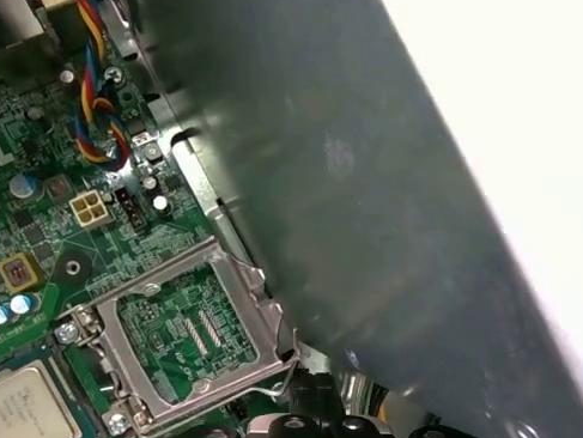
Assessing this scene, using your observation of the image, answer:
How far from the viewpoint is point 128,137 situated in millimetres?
174

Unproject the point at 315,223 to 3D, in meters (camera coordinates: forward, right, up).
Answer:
(0.093, 0.005, -0.001)

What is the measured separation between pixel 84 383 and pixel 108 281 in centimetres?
3.6

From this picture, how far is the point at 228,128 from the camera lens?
122 millimetres

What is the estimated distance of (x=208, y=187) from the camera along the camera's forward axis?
18.8cm

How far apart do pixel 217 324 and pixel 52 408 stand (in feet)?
0.200

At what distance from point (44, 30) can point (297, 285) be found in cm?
11.1

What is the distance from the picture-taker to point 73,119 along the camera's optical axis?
0.172 meters

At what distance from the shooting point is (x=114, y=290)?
0.168m

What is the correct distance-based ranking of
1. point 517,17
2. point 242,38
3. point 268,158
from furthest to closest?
1. point 268,158
2. point 242,38
3. point 517,17

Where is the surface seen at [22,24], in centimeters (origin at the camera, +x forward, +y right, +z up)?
(14.2, -8.0, 5.8)

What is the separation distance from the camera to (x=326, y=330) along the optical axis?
0.429 feet

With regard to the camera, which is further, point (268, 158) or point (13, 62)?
point (13, 62)

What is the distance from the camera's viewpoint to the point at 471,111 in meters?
0.043

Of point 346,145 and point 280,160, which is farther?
point 280,160

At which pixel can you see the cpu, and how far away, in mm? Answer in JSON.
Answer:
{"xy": [12, 421], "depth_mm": 150}

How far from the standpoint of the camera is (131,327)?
168 millimetres

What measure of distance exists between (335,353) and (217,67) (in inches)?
3.24
